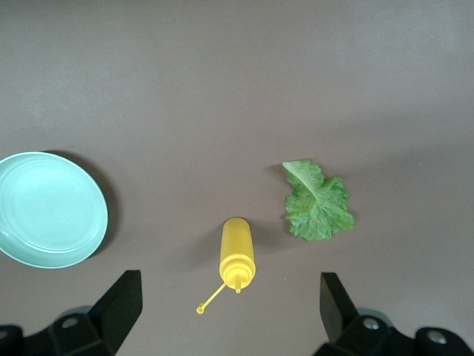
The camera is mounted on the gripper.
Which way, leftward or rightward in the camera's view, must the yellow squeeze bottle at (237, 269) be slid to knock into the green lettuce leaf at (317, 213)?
rightward

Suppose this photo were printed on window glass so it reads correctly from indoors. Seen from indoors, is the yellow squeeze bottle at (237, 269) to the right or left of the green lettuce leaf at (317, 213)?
left

